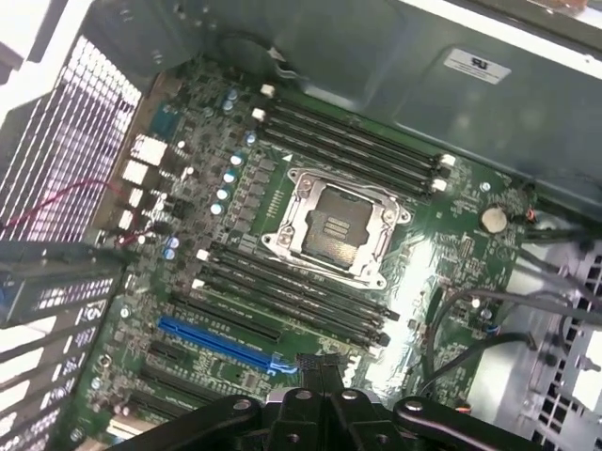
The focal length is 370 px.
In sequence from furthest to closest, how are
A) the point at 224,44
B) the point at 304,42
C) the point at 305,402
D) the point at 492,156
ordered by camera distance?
the point at 492,156
the point at 224,44
the point at 304,42
the point at 305,402

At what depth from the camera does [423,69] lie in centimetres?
21.0

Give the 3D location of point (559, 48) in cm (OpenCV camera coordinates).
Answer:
(10.6, -7.4, 15.0)

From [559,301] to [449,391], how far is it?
0.121 metres

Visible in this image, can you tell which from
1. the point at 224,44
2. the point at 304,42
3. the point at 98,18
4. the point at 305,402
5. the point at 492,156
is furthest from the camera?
the point at 492,156

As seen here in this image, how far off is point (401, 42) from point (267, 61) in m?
0.113

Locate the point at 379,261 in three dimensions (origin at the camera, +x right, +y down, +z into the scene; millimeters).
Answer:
(62, 25, 290)

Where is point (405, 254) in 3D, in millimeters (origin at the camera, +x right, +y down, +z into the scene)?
(84, 19, 294)

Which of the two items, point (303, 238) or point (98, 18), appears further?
point (303, 238)

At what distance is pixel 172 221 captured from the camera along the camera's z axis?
0.962 ft

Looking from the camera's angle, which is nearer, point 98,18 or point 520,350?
point 98,18

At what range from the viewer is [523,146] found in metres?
0.248

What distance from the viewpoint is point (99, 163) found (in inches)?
9.56

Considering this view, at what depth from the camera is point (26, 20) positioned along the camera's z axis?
162 mm

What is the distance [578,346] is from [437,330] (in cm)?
8.9

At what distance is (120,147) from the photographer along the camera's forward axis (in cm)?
26.0

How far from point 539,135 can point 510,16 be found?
10.2 cm

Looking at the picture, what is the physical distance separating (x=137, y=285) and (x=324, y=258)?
0.487 ft

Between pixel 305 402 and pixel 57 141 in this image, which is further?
pixel 57 141

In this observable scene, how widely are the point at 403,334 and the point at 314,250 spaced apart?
96 millimetres

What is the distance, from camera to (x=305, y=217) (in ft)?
0.945

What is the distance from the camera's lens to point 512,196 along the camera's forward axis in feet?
0.979

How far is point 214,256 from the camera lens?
286mm
